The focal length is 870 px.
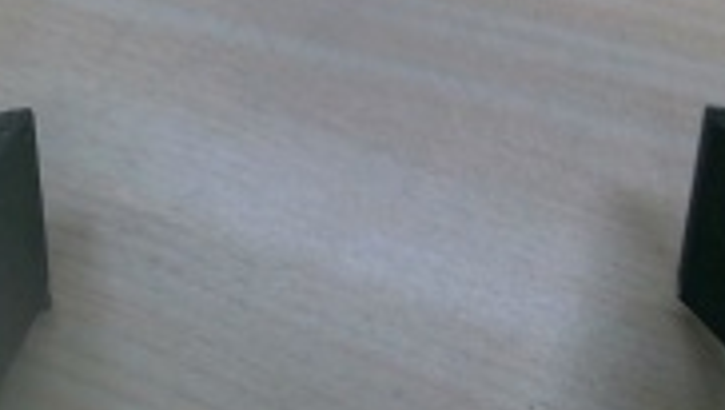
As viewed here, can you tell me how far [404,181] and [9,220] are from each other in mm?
55

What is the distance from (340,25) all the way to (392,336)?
4.5 cm

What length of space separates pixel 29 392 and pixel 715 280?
0.083 m

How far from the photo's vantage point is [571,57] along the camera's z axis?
0.125 metres

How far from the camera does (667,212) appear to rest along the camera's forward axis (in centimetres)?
12.3

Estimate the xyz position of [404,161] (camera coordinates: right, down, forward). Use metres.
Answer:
(0.006, -0.006, 0.121)

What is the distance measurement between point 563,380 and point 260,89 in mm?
55

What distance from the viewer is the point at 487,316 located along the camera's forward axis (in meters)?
0.117

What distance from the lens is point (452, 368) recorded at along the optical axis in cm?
11.5

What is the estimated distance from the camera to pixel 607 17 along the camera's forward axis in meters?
0.125

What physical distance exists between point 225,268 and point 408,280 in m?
0.024

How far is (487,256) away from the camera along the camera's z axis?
11.8 cm

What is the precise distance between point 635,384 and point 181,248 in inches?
2.41

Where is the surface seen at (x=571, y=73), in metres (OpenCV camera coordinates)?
(0.029, -0.019, 0.123)

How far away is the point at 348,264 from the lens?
118 mm

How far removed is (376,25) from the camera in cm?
12.6

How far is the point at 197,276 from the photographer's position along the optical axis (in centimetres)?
11.6

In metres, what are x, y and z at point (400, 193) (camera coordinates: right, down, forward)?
(0.005, -0.002, 0.120)
